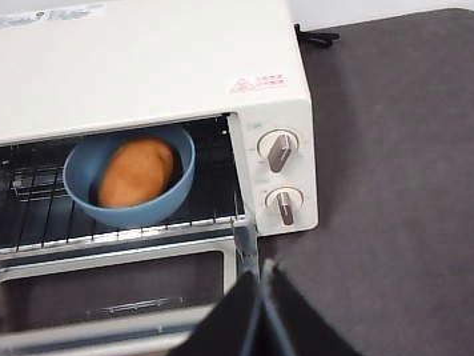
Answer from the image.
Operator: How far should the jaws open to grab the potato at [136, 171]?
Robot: 66 mm
